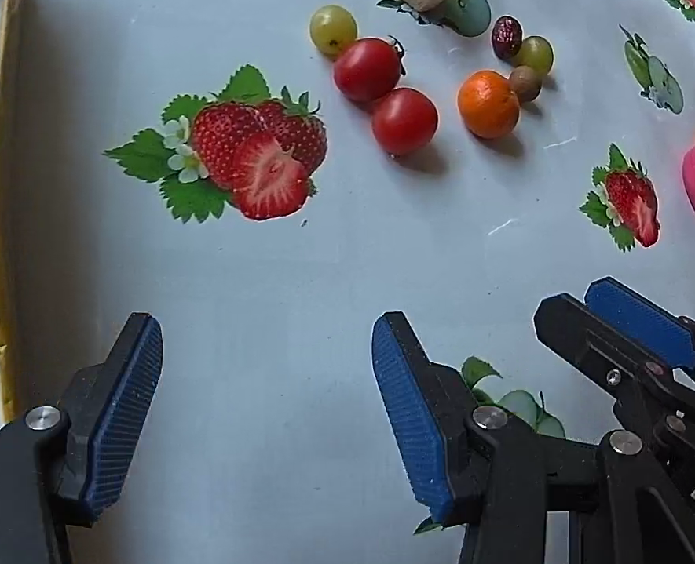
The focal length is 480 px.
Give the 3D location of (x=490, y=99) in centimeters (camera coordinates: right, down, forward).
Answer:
(7.5, -8.9, 22.5)

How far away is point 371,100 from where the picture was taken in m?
0.227

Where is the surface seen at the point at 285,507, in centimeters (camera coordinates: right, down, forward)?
(-2.0, 8.7, 17.0)

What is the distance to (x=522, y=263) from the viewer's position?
23.9 centimetres

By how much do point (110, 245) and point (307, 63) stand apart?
128 mm

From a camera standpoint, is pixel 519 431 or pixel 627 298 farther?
pixel 627 298

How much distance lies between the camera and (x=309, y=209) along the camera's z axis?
20.2 cm

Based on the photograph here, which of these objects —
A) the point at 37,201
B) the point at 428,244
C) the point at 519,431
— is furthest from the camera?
the point at 428,244

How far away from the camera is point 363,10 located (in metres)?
0.237

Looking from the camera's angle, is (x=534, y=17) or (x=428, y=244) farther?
(x=534, y=17)

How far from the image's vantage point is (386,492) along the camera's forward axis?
184 millimetres

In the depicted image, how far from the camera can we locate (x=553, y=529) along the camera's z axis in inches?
8.27

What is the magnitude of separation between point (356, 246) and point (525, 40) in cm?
18.7

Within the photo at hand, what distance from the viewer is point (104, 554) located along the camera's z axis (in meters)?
0.141

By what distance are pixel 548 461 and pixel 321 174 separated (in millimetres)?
158

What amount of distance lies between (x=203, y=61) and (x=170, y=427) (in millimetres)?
157

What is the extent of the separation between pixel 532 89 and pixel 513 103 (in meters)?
0.041

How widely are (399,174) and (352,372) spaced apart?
0.094 meters

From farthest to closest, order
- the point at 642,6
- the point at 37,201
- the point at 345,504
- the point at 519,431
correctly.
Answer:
the point at 642,6, the point at 345,504, the point at 37,201, the point at 519,431

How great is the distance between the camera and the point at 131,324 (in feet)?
0.356

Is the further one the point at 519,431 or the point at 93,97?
the point at 93,97

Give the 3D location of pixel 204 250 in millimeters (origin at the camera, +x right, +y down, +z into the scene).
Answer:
(-55, -12, 181)

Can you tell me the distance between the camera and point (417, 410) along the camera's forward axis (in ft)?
0.303
